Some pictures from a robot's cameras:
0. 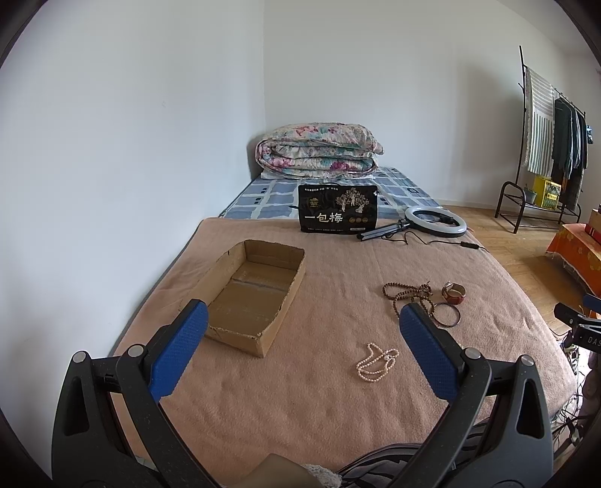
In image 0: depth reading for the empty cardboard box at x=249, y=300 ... 459 millimeters
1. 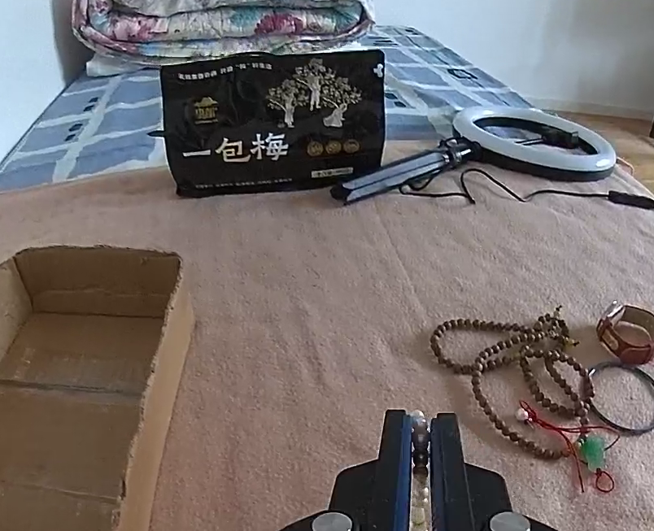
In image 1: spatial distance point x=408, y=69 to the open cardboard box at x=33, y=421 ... 1054 millimeters
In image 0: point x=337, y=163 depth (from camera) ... 1313 millimeters
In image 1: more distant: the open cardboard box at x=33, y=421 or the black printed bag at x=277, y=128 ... The black printed bag
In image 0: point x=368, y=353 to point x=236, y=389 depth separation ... 54 millimeters
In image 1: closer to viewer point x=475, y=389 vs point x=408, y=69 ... Point x=475, y=389
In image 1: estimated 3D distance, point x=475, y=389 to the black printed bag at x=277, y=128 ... 340 millimeters
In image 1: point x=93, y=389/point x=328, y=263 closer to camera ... Point x=93, y=389
